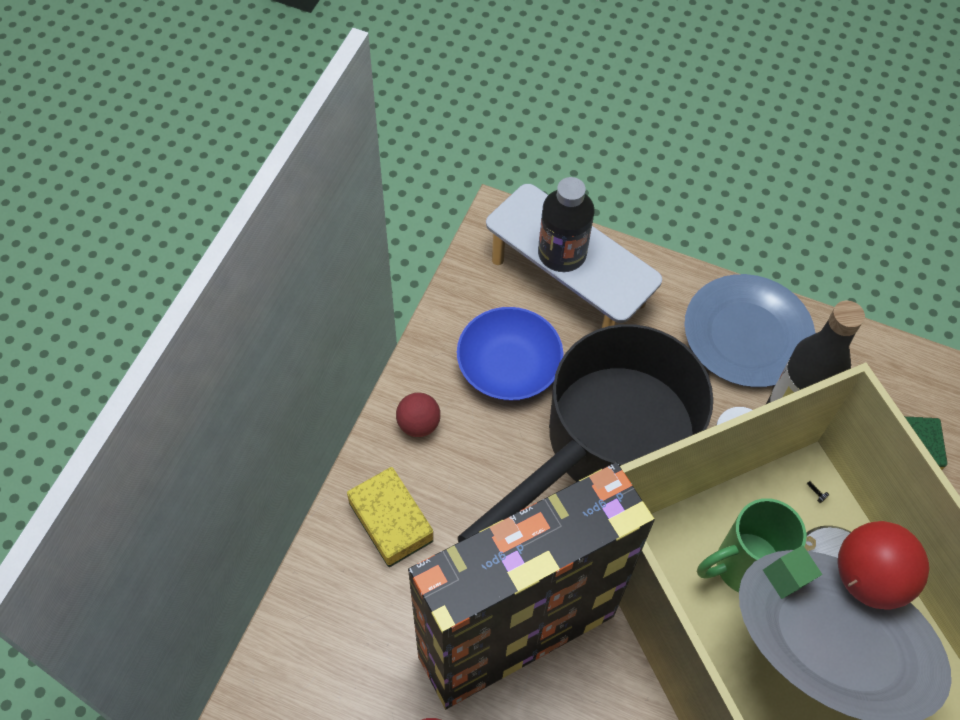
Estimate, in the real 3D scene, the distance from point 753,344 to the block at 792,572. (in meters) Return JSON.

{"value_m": 0.36}

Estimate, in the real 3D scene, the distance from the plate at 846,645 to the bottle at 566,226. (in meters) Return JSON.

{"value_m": 0.51}

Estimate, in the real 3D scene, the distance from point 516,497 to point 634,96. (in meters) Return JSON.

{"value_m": 1.44}

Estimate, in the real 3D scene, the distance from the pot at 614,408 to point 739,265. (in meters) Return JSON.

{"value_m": 0.96}

